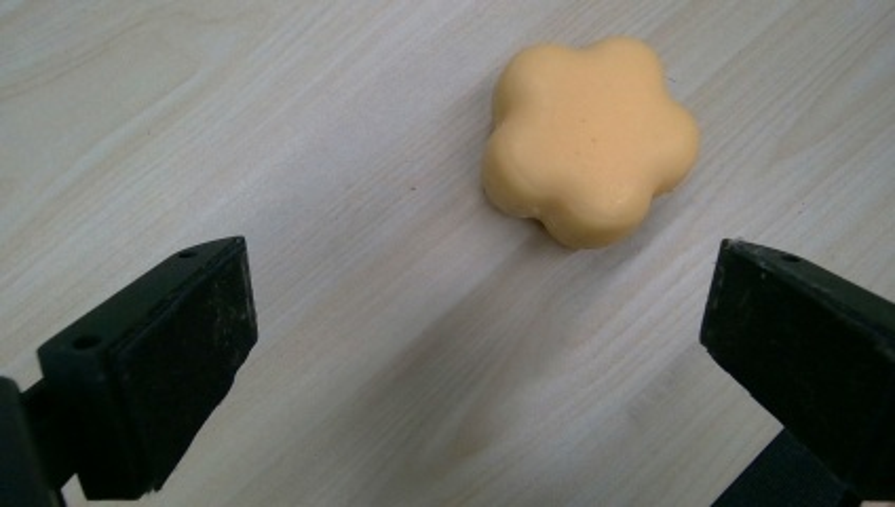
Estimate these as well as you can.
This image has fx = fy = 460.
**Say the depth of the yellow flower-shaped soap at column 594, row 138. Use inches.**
~5 in

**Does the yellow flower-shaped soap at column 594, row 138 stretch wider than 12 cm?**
no

